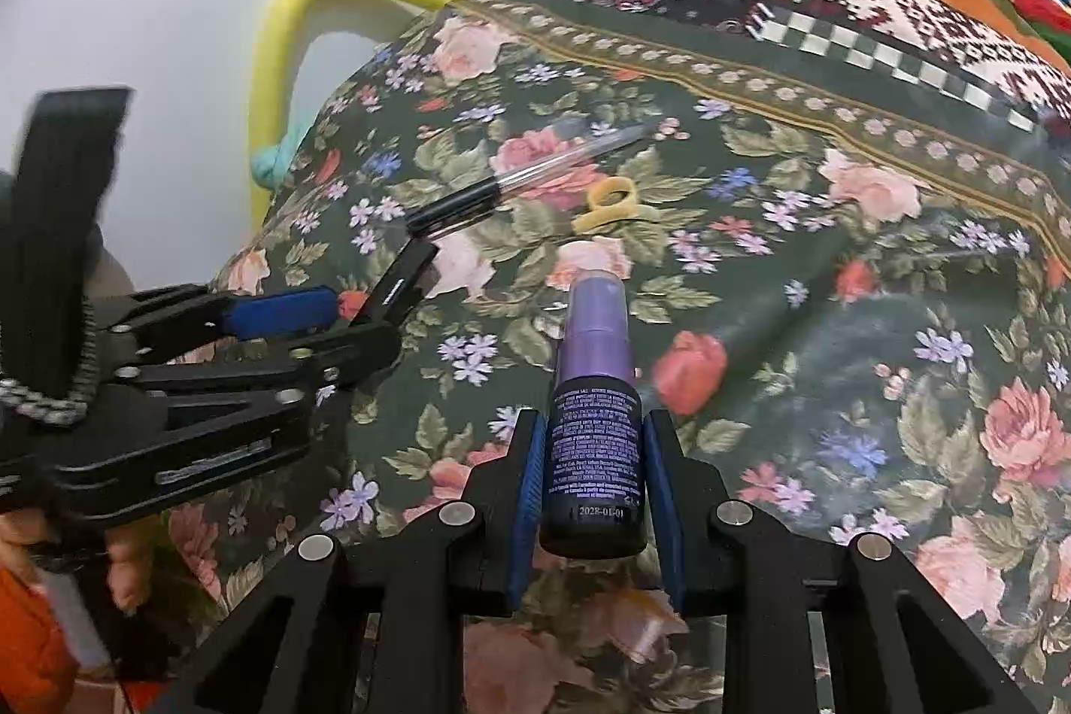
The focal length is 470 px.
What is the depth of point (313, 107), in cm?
71.1
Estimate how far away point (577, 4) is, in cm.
29.2
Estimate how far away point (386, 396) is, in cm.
16.8
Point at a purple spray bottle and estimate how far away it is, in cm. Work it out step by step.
Location: (594, 402)
Edge pixels: (550, 415), (642, 415)
Size in the image = 642 - 550 = 92 px
Physical size: about 2.2 cm
Depth = focal length * physical size / size in the image = 470 * 2.2 / 92 = 11.2 cm
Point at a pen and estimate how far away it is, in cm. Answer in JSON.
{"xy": [526, 183], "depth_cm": 22.1}
